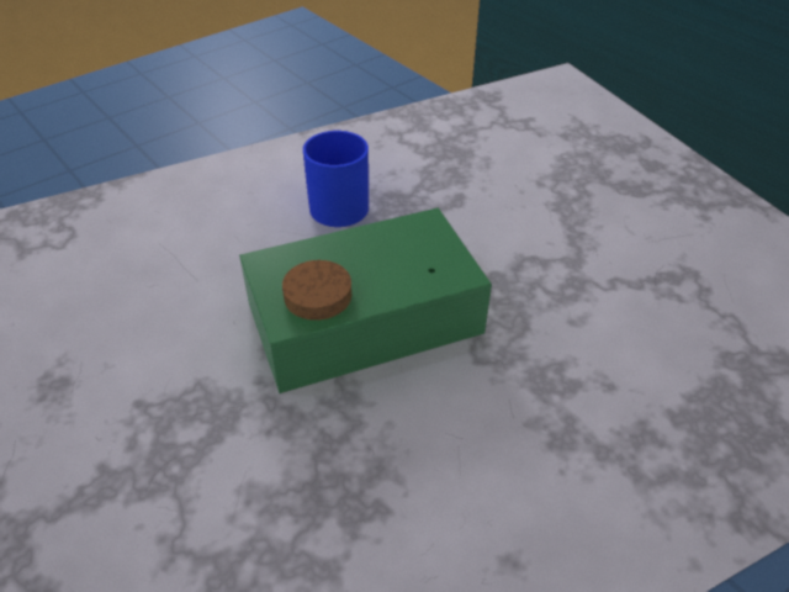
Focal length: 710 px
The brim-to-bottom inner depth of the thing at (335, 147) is 4 cm.
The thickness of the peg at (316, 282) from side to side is 4 cm.
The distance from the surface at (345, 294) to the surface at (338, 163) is 16 cm.
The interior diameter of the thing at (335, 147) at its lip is 4 cm.
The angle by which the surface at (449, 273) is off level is 0 deg.
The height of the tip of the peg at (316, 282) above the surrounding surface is 1 cm.
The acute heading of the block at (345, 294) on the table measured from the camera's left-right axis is 21 deg.
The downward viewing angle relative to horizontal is 45 deg.
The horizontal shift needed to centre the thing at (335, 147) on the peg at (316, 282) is 13 cm.
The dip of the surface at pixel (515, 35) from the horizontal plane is 90 deg.
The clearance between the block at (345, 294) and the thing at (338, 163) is 5 cm.
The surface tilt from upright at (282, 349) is 0 deg.
